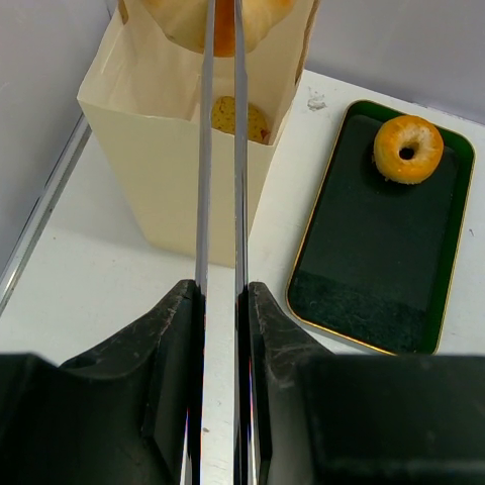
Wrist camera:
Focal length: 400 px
Estimate the tan pastry at (409,146)'s real width, not how big it looks in the image. Give it in meters. Answer: 0.084
Which is closest to the camera between the tan pastry at (409,146) and the bag at (139,88)? Answer: bag
What is the Euclidean distance between the bag at (139,88) and the tan pastry at (409,146)? Give it in meters. Answer: 0.363
